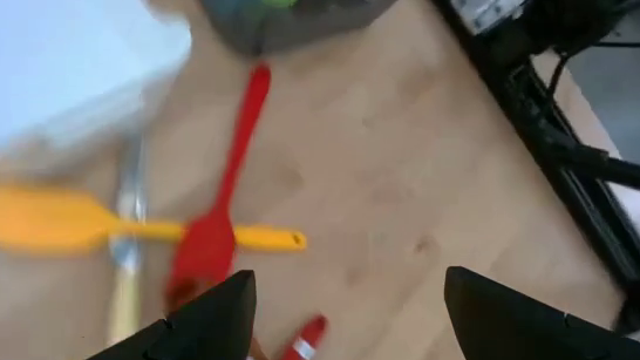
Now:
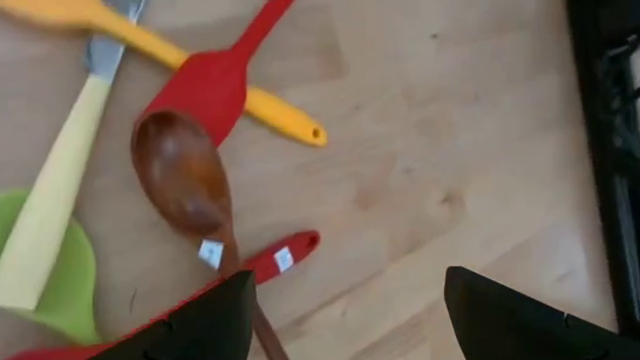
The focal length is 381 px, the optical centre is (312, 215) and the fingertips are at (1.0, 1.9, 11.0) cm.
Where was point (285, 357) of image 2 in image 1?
out of view
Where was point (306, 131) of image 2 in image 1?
[288, 242]
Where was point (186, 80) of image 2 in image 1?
[191, 246]
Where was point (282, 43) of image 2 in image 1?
[249, 183]
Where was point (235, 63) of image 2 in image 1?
[219, 217]
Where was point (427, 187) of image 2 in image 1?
[400, 244]
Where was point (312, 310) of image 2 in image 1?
out of view
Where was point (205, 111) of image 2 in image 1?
[210, 265]
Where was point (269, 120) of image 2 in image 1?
[256, 245]
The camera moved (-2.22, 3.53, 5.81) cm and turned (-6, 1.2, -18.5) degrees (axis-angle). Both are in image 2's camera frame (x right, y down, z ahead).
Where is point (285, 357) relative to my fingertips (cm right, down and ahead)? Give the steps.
Match in image 1: out of view, so can't triangulate
Depth by eye ≈ 23.5 cm
Right of the camera = (x - centre x) · depth / focal length = (285 - 312) · 23.5 / 381 = -1.7 cm
Down from the camera = (y - centre y) · depth / focal length = (357 - 215) · 23.5 / 381 = 8.8 cm
From the fingertips = (right, down, depth) - fingertips = (-1.7, 8.8, 23.5) - (1.0, 1.9, 11.0) = (-2.7, 6.9, 12.5) cm
Is that point where the fingertips would close? no
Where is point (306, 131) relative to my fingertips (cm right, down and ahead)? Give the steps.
Match in image 1: (288, 242)
Lens distortion: small
Corrected for the turn = (288, 242) rotated by (6, -1.2, 18.5) degrees = (279, 192)
Shift in y = 192 - 131 = 61 px
Pixels from centre = 192 - 215 = -23 px
Depth = (focal length · move down - pixels from centre · move ahead) / shift = (381 · 3.53 - (-23) · 5.81) / 61 = (1344.93 - (-133.63)) / 61 = 1478.56 / 61 = 24.2 cm
Right of the camera = (x - centre x) · depth / focal length = (306 - 312) · 24.2 / 381 = -0.4 cm
Down from the camera = (y - centre y) · depth / focal length = (131 - 215) · 24.2 / 381 = -5.3 cm
From the fingertips = (right, down, depth) - fingertips = (-0.4, -5.3, 24.2) - (1.0, 1.9, 11.0) = (-1.4, -7.2, 13.2) cm
Is that point where the fingertips would close? no
